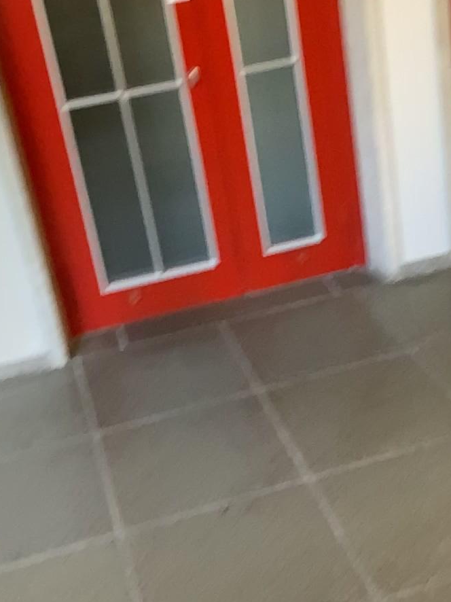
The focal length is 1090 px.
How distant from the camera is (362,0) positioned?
4.65 meters

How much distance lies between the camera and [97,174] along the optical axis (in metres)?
4.90

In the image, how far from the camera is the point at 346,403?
4.19 m

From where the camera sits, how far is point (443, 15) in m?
4.73

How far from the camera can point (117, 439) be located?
167 inches

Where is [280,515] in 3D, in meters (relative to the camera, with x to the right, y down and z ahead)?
(0.18, 0.71, 3.61)

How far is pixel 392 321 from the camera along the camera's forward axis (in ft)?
15.7

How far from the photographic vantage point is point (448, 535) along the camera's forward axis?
336 cm

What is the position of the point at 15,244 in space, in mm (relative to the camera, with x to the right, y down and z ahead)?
(-893, -238, 4698)

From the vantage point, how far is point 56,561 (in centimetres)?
359

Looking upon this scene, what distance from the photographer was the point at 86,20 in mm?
4620

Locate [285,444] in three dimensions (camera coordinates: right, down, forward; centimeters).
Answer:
(22, 53, 400)
